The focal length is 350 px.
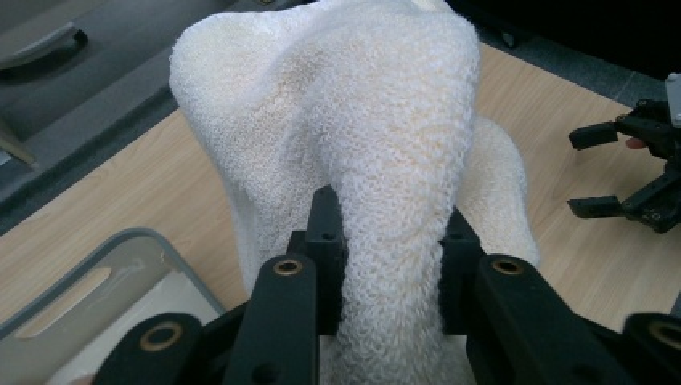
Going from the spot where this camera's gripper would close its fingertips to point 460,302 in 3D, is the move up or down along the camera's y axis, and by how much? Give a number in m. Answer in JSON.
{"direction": "down", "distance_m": 0.018}

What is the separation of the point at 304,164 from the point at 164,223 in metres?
0.361

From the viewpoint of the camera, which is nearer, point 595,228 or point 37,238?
point 595,228

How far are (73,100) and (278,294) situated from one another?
1.818 meters

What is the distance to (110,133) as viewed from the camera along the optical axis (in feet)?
4.431

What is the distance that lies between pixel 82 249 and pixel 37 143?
1.294 m

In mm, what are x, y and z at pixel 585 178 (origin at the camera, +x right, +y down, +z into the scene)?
(281, -15, 394)

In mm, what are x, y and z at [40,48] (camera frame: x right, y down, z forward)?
(-1335, -641, 1547)

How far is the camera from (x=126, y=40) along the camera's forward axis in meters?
1.640

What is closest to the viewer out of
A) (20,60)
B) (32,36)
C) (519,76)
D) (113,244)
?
(113,244)

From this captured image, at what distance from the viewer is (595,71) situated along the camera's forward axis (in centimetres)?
134.0

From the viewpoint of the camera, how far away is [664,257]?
13.50 inches

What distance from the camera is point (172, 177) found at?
44.3 cm

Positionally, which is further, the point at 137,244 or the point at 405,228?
the point at 137,244

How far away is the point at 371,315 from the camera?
2.90 inches

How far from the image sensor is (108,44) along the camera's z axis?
1630mm

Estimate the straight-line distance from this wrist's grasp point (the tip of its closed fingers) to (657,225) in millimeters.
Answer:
303

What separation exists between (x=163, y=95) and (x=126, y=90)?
0.173 m

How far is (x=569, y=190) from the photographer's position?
1.275 ft

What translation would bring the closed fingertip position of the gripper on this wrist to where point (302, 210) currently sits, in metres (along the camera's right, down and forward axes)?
(-0.022, 0.000, 0.001)

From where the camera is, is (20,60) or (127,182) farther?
(20,60)

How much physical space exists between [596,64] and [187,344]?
1742 millimetres

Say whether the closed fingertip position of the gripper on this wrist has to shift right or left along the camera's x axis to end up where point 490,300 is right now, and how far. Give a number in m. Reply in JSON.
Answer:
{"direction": "right", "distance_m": 0.017}

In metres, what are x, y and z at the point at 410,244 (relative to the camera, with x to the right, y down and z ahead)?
(0.016, 0.012, 0.077)

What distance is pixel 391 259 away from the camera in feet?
0.249

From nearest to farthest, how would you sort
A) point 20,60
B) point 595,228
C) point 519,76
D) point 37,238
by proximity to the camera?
point 595,228 → point 37,238 → point 519,76 → point 20,60

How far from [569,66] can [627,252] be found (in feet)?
4.394
